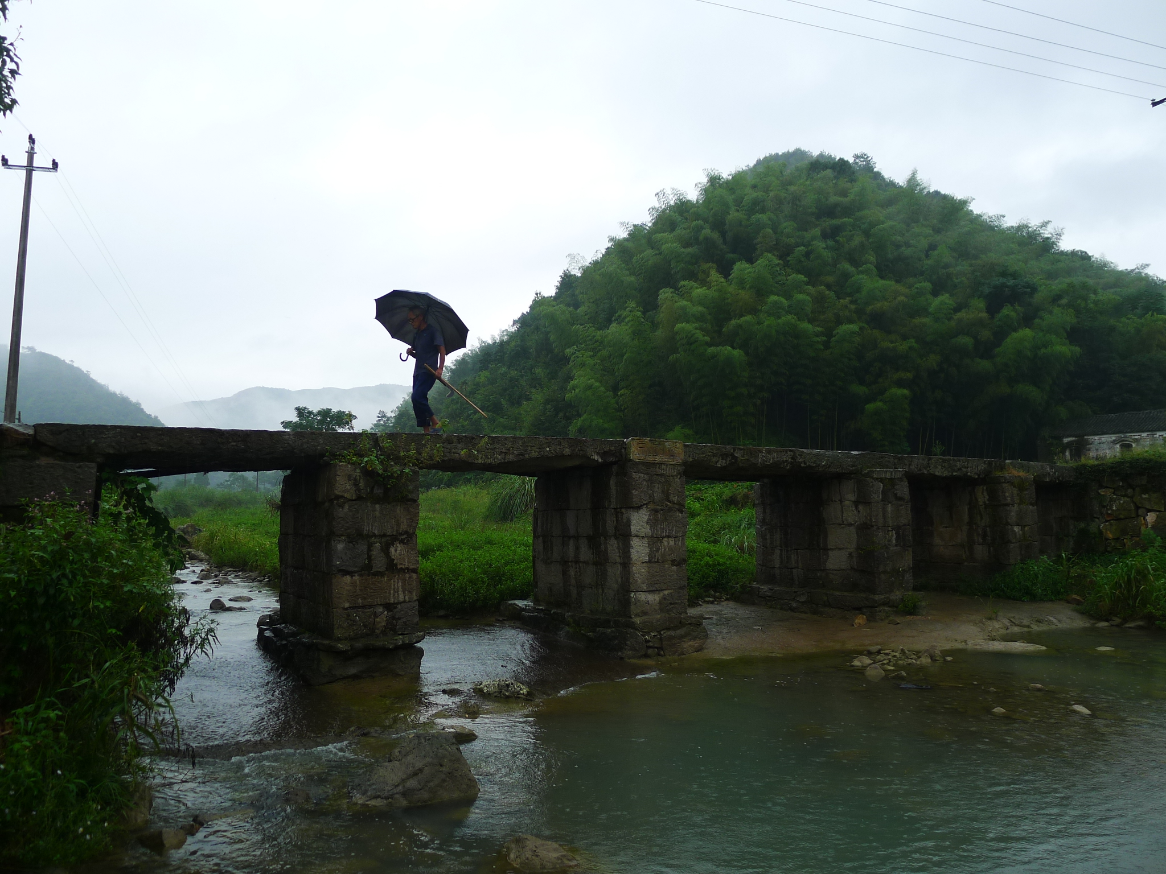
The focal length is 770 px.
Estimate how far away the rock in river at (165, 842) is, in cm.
377.3
